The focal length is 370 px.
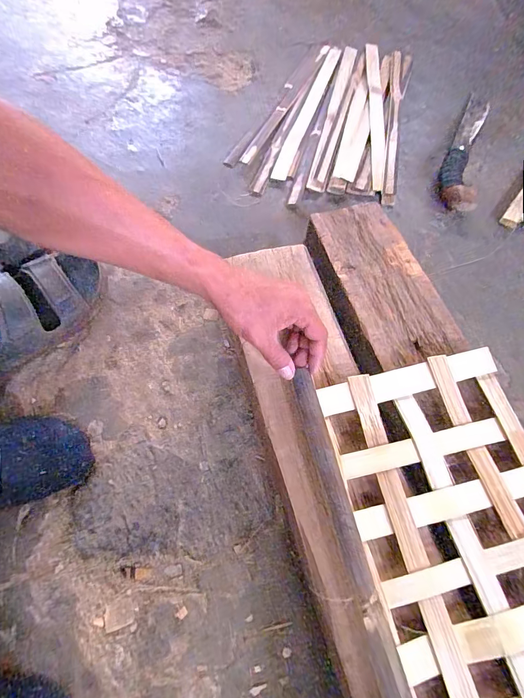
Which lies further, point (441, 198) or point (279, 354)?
point (441, 198)

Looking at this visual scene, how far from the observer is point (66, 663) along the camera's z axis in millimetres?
333

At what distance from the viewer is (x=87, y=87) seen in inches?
27.42

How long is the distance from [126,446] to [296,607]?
0.24 metres

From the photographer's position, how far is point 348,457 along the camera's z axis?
347 millimetres

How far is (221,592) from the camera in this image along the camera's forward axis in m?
0.36

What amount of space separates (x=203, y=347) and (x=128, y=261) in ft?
0.63

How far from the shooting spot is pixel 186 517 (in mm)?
382

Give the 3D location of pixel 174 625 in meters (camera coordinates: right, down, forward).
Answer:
(-0.083, 0.261, 0.344)

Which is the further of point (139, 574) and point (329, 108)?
point (329, 108)

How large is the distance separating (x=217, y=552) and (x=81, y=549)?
0.14 m

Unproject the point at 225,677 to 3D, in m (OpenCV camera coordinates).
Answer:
(-0.033, 0.296, 0.329)

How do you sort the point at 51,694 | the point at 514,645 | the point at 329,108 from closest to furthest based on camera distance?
the point at 514,645 < the point at 51,694 < the point at 329,108

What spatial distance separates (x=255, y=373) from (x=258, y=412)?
6.0cm

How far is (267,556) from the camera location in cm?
36.8

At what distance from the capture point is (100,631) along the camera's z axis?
0.35 meters

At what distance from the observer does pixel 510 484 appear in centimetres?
34.5

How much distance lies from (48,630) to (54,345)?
294mm

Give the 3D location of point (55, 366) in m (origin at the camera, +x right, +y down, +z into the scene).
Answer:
(-0.258, 0.021, 0.457)

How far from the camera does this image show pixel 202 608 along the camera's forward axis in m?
0.35

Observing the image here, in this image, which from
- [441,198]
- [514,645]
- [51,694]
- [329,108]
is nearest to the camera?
[514,645]

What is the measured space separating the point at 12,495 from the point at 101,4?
1054mm

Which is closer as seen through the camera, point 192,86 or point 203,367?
point 203,367
